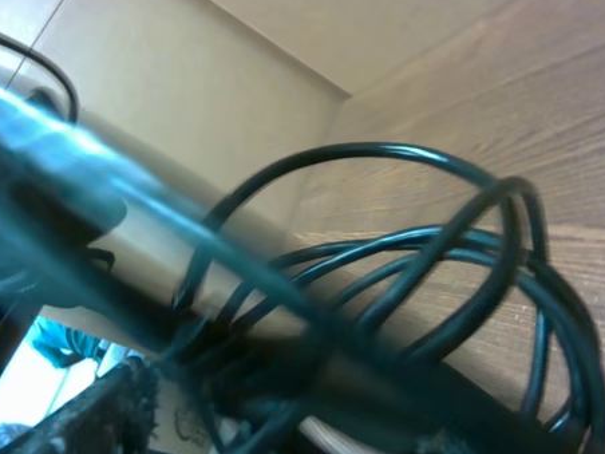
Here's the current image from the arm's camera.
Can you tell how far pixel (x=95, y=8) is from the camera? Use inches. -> Around 36in.
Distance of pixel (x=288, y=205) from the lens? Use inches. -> Roughly 42in.
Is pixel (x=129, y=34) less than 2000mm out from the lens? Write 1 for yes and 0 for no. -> 1
